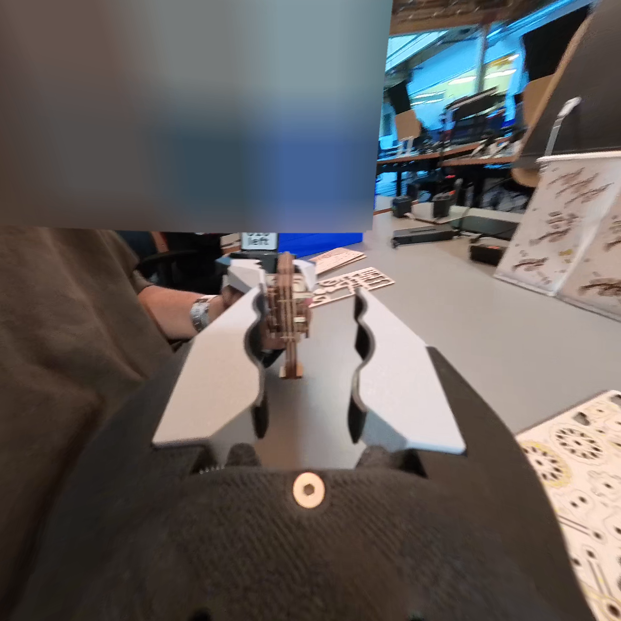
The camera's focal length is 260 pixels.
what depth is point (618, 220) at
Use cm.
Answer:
I'd say 30 cm.
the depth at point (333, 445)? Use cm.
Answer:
Maybe 23 cm.
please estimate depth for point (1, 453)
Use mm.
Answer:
It's about 124 mm away.
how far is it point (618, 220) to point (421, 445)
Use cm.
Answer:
roughly 42 cm
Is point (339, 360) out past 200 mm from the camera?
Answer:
Yes
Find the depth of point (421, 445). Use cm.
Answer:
Its depth is about 6 cm.
